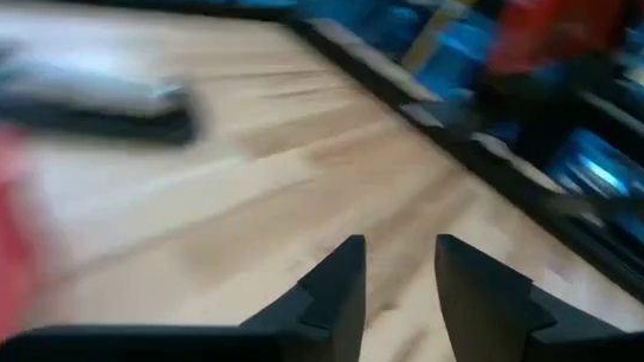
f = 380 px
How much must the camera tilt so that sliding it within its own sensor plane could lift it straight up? 35 deg
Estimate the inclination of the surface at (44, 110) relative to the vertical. 89 deg
